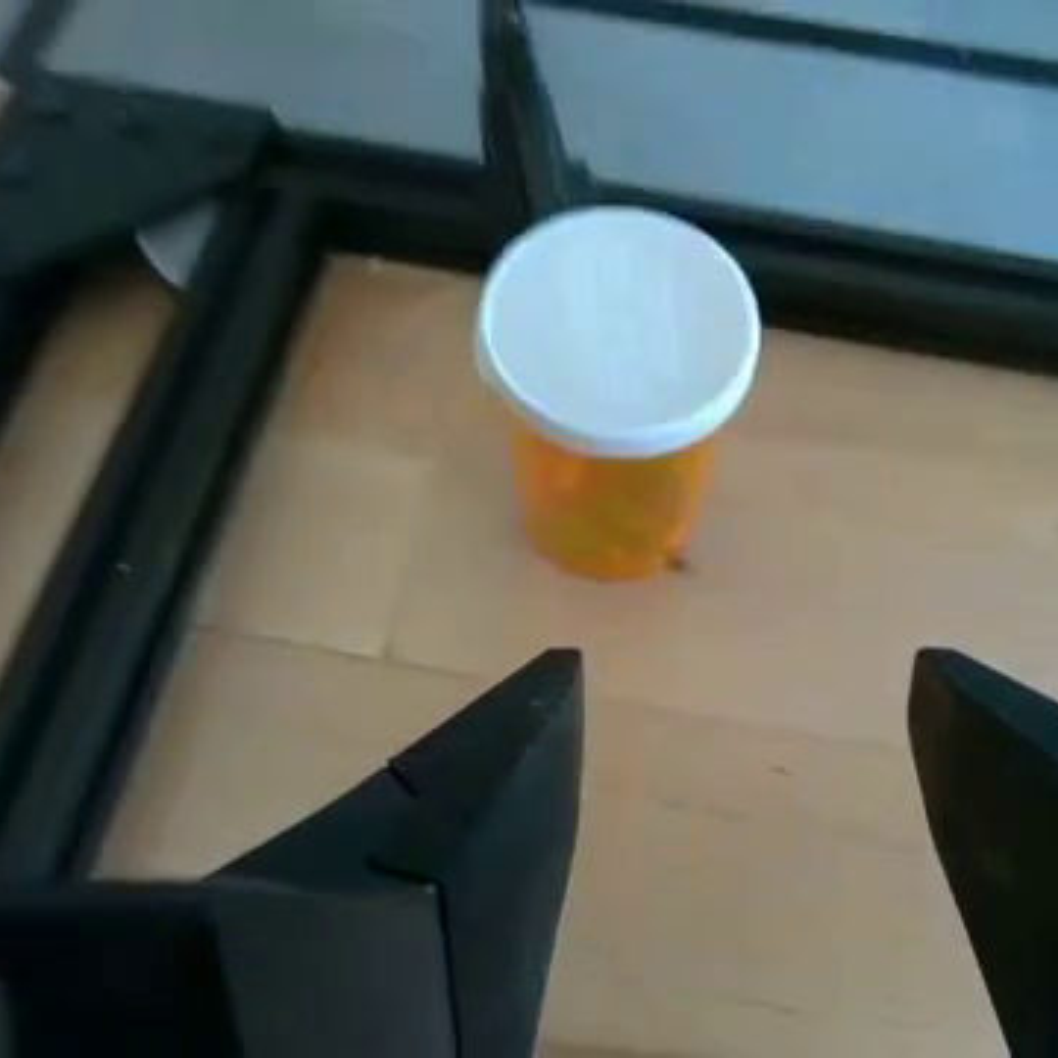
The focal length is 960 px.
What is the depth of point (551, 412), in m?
0.144
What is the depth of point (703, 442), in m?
0.156
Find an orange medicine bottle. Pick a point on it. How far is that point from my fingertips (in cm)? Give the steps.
Where the fingertips would meet: at (740, 703), depth ≈ 11.0 cm
Orange medicine bottle: at (615, 383), depth ≈ 14.7 cm
Forward = object depth − fingertip depth = 14.7 − 11.0 = 3.7 cm
Right of the fingertips ≈ -1.6 cm
Down from the fingertips ≈ -4.3 cm
Total distance = √(forward² + right² + down²) = √(3.7² + (-1.6)² + (-4.3)²) = 5.9 cm
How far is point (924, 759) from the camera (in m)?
0.094
